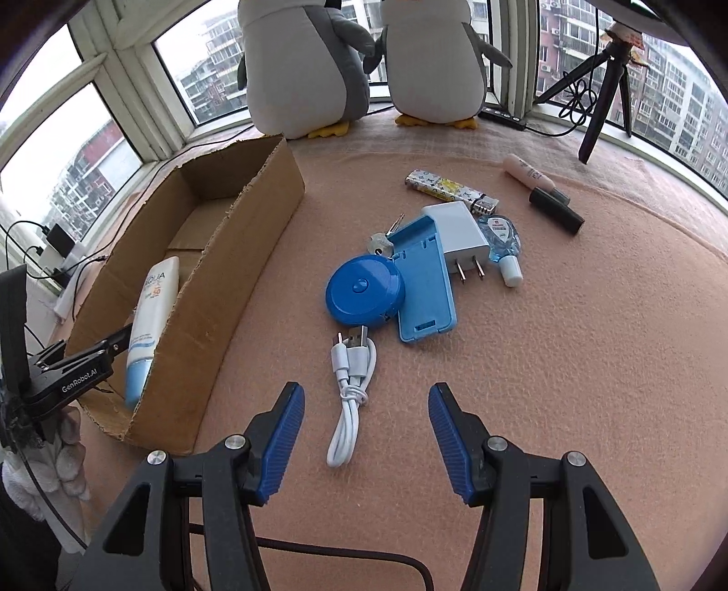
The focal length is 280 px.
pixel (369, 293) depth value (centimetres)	16.3
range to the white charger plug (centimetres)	16.7
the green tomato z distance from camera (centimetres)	green tomato not visible
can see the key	yes
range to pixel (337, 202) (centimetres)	23.2
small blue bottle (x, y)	(503, 241)
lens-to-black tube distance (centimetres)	17.9
